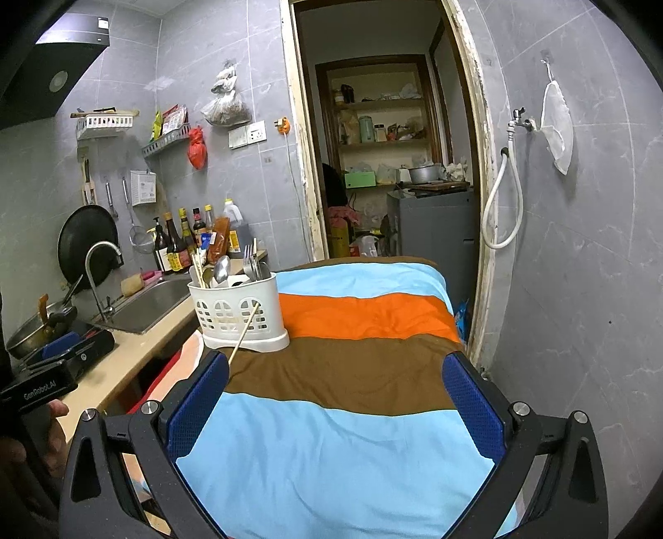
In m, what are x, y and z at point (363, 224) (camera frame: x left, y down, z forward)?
(-0.253, -0.469, 2.121)

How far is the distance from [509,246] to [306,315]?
2.906 feet

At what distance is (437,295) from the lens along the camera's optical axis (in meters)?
0.558

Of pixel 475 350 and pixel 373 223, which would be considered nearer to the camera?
pixel 475 350

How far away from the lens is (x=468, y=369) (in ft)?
0.295

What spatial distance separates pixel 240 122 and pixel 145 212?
0.601m

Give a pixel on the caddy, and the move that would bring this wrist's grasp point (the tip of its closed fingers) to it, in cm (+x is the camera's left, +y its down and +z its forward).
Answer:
[238, 315], offset (16.3, 2.5, 28.4)

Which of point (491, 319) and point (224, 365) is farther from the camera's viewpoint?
point (491, 319)

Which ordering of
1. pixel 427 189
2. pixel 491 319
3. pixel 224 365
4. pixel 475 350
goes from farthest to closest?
pixel 427 189, pixel 475 350, pixel 491 319, pixel 224 365

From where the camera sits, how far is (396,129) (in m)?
1.905

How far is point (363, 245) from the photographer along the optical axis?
197.6 centimetres

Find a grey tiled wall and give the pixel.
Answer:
[580, 270]

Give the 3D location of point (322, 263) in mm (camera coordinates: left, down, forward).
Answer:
(33, -47, 762)

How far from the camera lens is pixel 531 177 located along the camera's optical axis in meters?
0.647

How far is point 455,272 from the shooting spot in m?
1.362

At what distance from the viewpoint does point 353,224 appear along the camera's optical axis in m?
2.043

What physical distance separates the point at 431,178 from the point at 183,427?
169.6 cm

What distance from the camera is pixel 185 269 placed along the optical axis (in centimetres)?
96.9

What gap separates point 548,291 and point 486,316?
429 millimetres
